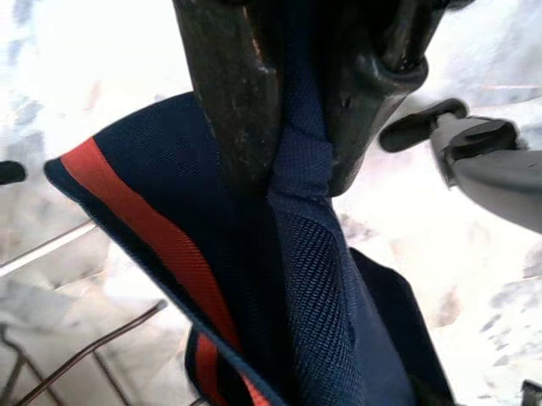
how far away is the surface at 453,294 from the camera in this shot
Give it in m.
0.906

how far away is the surface at 19,323 from the camera in this shot
Give it in m.
1.089

how far away is the surface at 46,33 from the camera in this shot
Give it in m.
0.753

how far away is the surface at 400,245 from the camera in this shot
Give it in m.
0.853

how far away is the surface at 312,276 from the camera in this shot
Give it in m.
0.072

how far away is the surface at 102,46 from the camera in this shot
Give it in m.
0.751

